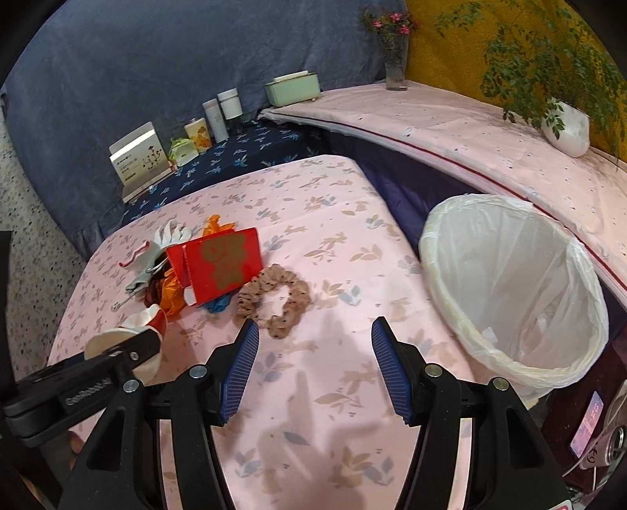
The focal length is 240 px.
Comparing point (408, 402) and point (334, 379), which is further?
point (334, 379)

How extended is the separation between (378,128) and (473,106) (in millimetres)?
497

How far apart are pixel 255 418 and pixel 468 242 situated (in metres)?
0.349

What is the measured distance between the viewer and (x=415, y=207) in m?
0.654

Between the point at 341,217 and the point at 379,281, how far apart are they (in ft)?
0.363

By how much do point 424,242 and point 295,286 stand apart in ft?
0.453

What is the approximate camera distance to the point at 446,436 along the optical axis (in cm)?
4.7

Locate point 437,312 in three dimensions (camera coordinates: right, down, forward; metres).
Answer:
(0.106, 0.042, 0.189)

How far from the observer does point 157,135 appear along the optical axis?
0.719 meters

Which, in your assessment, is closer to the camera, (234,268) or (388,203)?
(234,268)

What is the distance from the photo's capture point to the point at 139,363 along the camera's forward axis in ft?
0.375

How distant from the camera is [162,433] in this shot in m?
0.152

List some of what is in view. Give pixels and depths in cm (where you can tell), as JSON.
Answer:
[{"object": "white liner", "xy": [513, 290], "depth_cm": 30.3}, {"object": "red box", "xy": [223, 267], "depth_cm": 22.2}, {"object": "flower vase", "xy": [396, 59]}, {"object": "tan dotted scrunchie", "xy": [274, 300], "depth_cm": 23.8}, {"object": "potted plant", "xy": [564, 126]}]

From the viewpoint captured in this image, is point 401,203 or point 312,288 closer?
point 312,288

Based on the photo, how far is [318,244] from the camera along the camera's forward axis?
0.923 feet

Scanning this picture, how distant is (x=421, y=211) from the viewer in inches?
25.08

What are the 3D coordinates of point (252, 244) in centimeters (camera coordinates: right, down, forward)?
(-6.5, -2.0, 24.6)

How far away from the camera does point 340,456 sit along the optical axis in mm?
132
